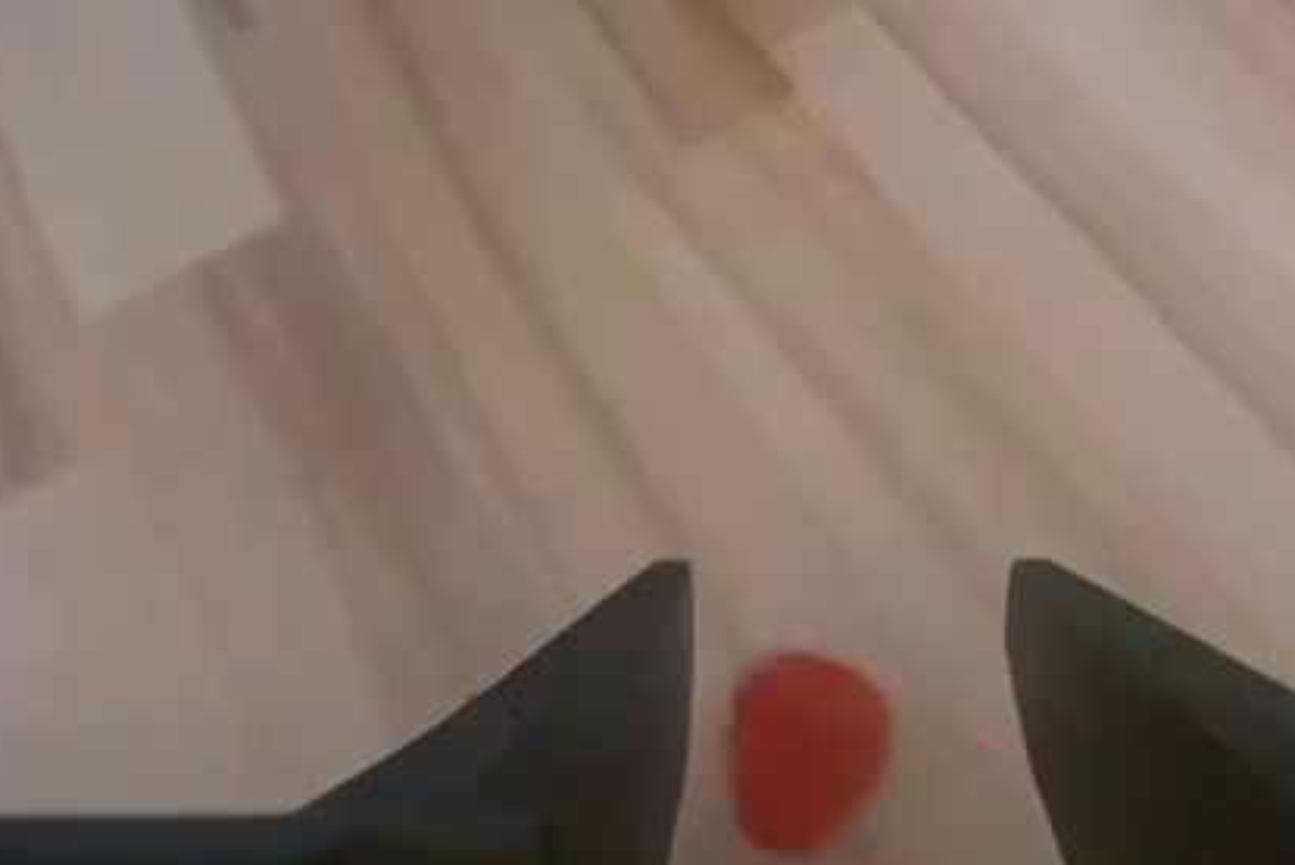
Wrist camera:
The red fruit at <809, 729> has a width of 0.023 m.
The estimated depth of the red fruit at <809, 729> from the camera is 0.148 m.
